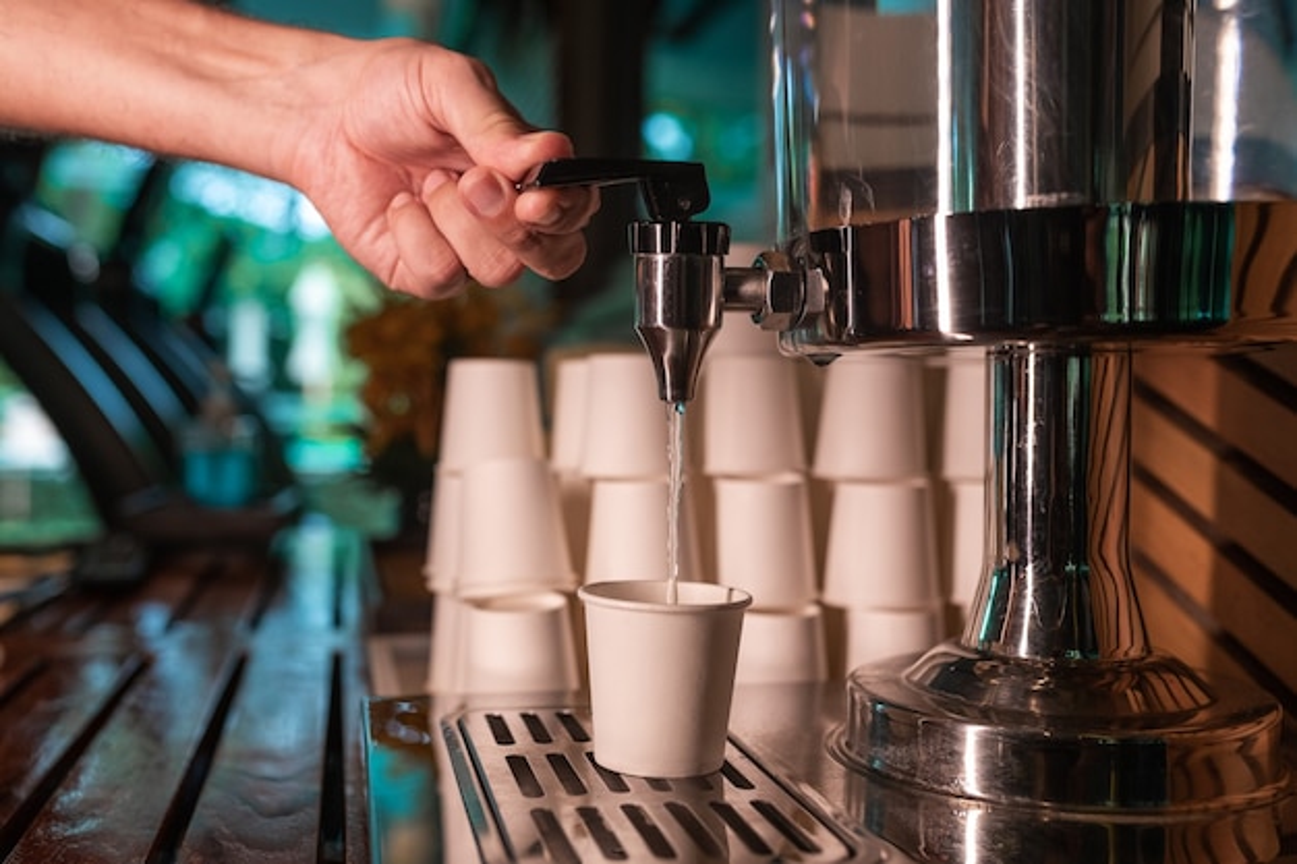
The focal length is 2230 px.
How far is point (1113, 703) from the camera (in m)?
0.93
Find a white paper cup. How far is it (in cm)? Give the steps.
Position in the image: (661, 674)
Endpoints: (657, 775), (666, 583)
Size in pixels = √((666 - 657)² + (775 - 583)²) = 192 px
Actual size ≈ 8.1 cm
Distance from the camera = focal length · actual size / size in pixels = 2230 · 8.1 / 192 = 94.1 cm
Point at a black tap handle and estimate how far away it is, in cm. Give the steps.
Position in the image: (651, 177)
Endpoints: (535, 168), (709, 193)
Size in pixels = √((709 - 535)² + (193 - 168)²) = 176 px
Actual size ≈ 7.3 cm
Distance from the camera = focal length · actual size / size in pixels = 2230 · 7.3 / 176 = 92.5 cm
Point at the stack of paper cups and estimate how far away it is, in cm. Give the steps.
Position in the image: (496, 541)
Endpoints: (487, 359), (508, 690)
Size in pixels = √((508 - 487)² + (690 - 359)²) = 332 px
Actual size ≈ 18.1 cm
Distance from the camera = focal length · actual size / size in pixels = 2230 · 18.1 / 332 = 121.6 cm
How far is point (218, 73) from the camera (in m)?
1.19
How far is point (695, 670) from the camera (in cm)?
92.5
